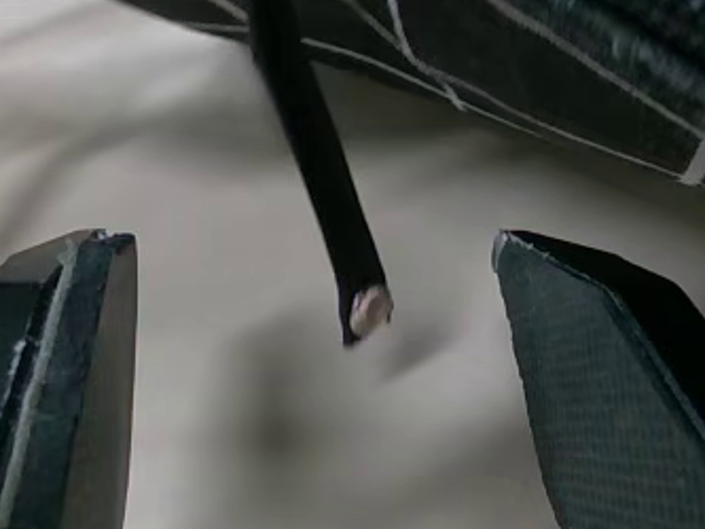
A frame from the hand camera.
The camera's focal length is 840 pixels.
Question: Let me know how far beyond the surface at x=551, y=284 the surface at x=320, y=511 sits along the viewing direction. Tell me briefly.
Answer: The front-to-back separation from the surface at x=551, y=284 back to the surface at x=320, y=511 is 0.031 m.

Question: At what distance from the camera does the surface at x=89, y=250 appear? Tell me briefly.
Answer: The range from the camera to the surface at x=89, y=250 is 0.078 m.

Question: Would the surface at x=149, y=123 be more than 0.11 m from the camera in this shot? Yes or no?
Answer: Yes

Question: Depth order question: does the surface at x=570, y=420 come after the surface at x=267, y=375 going away from the camera? Yes or no?
Answer: No

